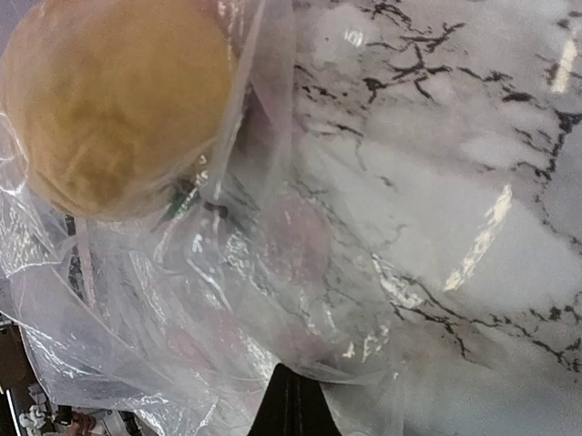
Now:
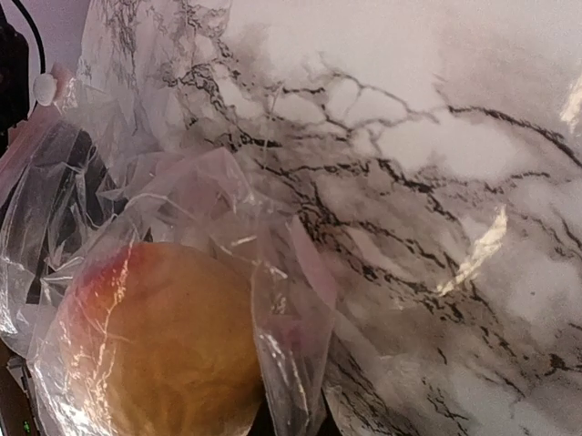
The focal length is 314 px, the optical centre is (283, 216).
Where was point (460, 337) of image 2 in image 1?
[292, 105]
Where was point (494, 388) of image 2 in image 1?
[334, 141]
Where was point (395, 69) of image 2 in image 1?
out of view
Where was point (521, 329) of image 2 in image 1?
[330, 71]
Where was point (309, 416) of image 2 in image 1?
on the gripper
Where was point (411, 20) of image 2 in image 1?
out of view
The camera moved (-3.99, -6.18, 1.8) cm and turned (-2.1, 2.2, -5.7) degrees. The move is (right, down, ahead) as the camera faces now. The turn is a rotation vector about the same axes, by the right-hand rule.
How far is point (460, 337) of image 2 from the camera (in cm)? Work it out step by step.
In image 1: (292, 105)
Lens distortion: too large to triangulate
Depth by eye ≈ 6.3 cm
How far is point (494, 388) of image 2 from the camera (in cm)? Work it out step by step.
In image 1: (334, 141)
Lens distortion: too large to triangulate
Depth by eye ≈ 5.7 cm
